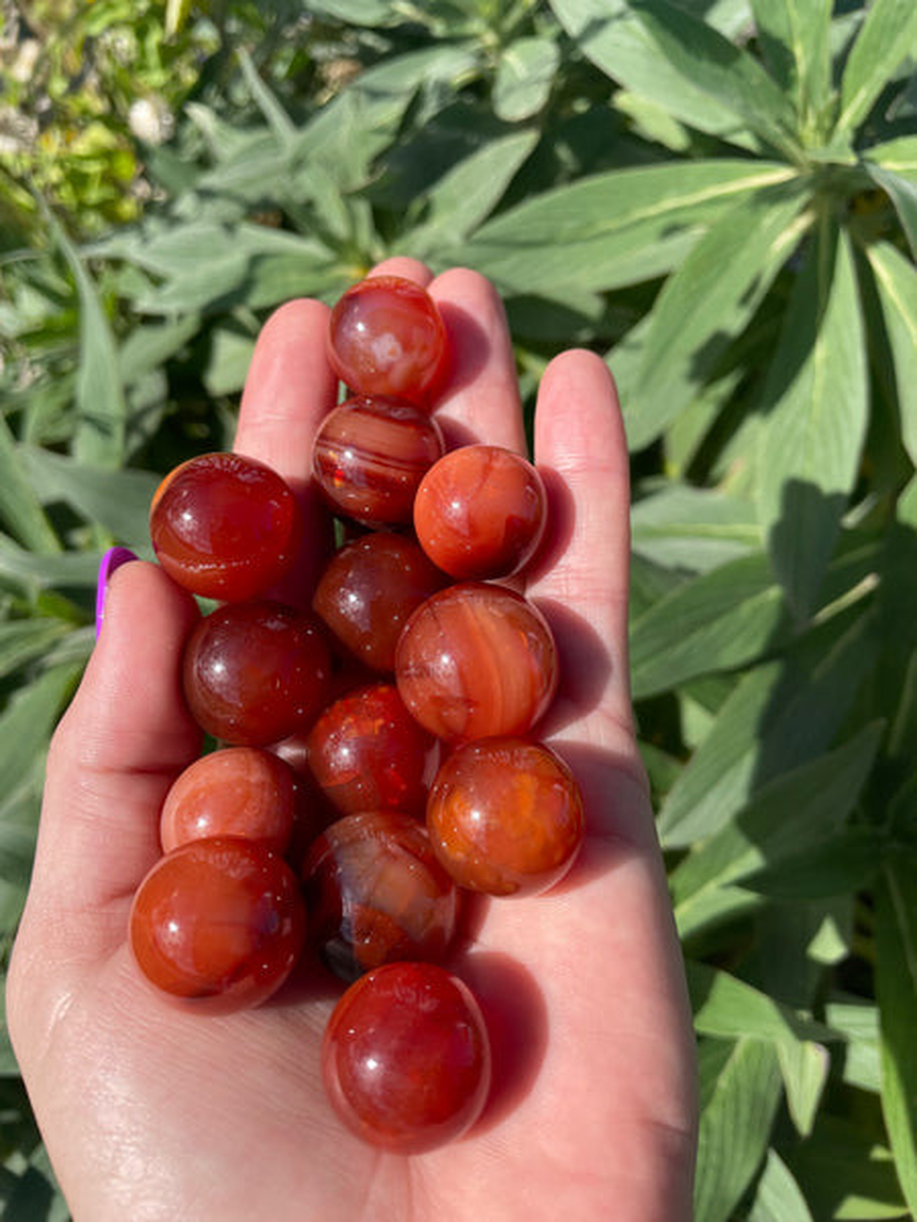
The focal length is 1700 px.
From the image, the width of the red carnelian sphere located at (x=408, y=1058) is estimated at 0.9 inches.
